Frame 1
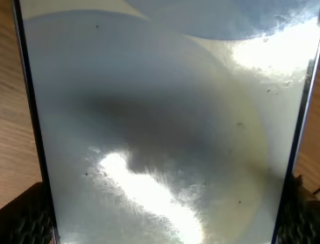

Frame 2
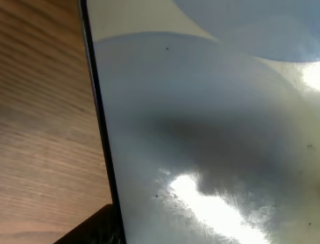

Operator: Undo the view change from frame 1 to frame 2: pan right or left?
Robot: Right.
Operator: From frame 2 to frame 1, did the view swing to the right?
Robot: Yes.
